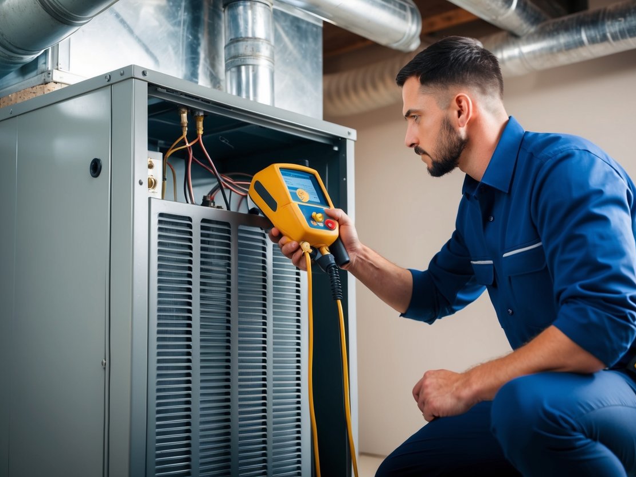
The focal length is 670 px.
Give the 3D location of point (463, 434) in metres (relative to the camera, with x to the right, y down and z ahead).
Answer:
(0.30, 0.40, 1.36)

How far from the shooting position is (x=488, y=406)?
4.58 feet

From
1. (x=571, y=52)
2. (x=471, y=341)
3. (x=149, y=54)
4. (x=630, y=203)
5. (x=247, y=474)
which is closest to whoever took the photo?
(x=630, y=203)

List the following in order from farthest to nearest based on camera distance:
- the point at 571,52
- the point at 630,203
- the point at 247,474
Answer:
1. the point at 571,52
2. the point at 247,474
3. the point at 630,203

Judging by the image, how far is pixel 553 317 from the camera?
4.03 feet

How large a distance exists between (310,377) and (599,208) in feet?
2.17

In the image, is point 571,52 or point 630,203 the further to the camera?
point 571,52

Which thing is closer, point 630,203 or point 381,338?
point 630,203

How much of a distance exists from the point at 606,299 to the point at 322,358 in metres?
0.86

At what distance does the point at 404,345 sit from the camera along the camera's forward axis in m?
3.27

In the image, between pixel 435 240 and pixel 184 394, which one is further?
pixel 435 240

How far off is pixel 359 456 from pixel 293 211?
2.23 m

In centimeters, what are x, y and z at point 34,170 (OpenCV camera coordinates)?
(-61, -15, 146)

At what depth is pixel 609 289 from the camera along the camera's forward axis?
1.00 meters

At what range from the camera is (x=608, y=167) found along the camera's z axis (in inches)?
45.5

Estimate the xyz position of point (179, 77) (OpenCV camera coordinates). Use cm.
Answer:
(-40, -47, 193)

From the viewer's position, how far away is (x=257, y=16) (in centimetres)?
195

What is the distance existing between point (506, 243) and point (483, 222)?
94 mm

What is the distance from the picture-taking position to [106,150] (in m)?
1.29

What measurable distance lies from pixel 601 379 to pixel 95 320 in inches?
35.6

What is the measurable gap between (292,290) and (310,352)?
223mm

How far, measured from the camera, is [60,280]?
137 cm

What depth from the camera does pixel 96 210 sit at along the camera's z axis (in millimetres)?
1294
